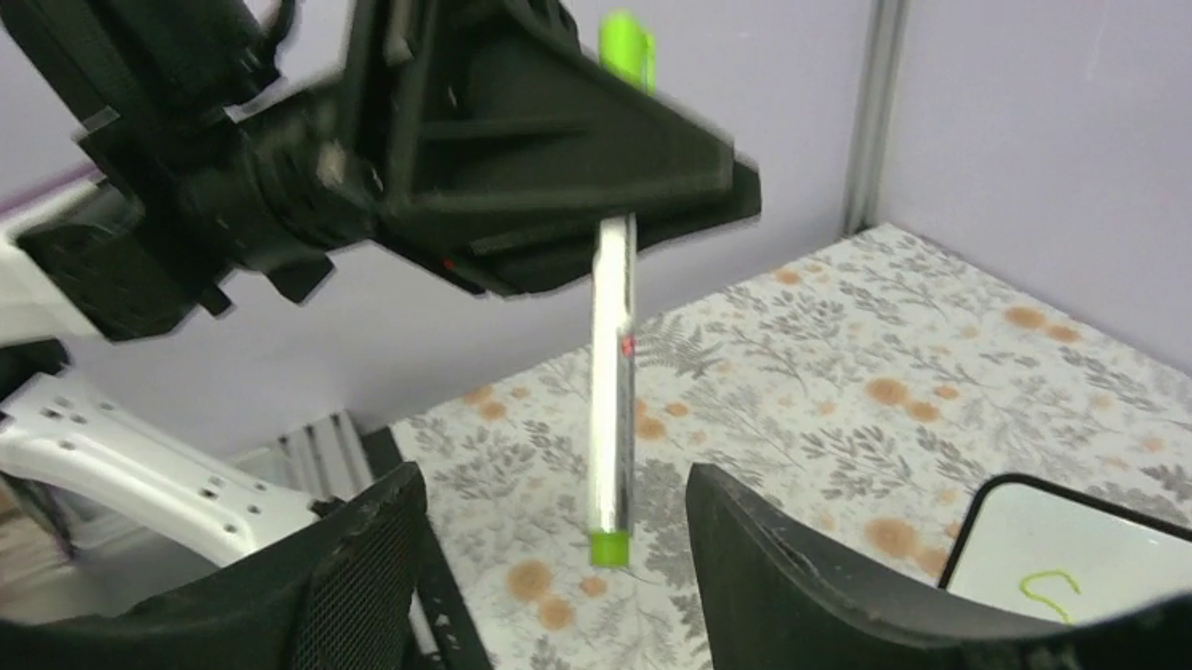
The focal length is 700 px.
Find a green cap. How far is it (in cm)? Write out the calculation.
Pixel: (624, 39)
Opposite edges: (600, 51), (654, 51)
Apparent span = 654 - 600 = 54 px
Real span ~ 1.4 cm
Distance = focal length * real span / apparent span = 700 * 1.4 / 54 = 18.1 cm
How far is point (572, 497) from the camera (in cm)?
64.6
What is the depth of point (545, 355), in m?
0.858
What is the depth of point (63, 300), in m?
0.304
